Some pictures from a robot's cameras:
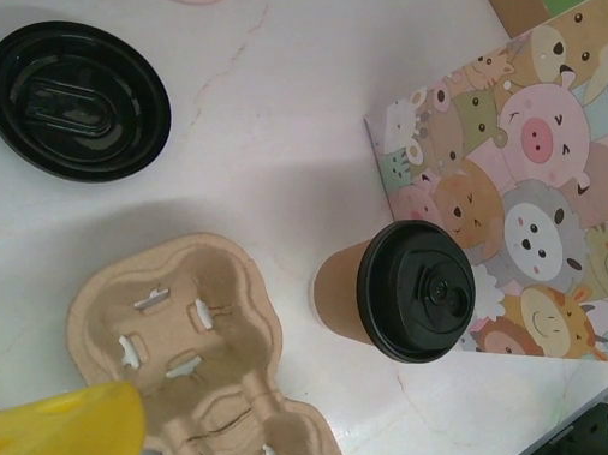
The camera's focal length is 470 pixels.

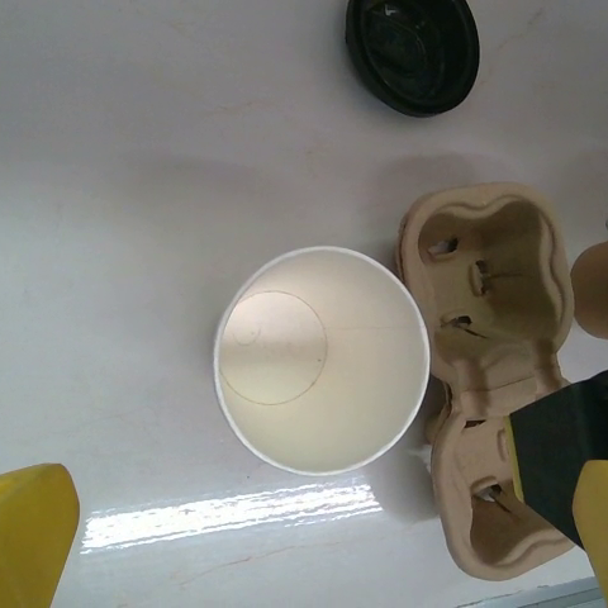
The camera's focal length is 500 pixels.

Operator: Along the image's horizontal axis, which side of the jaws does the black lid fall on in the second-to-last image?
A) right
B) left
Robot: B) left
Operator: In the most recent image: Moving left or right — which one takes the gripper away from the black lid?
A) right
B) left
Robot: B) left
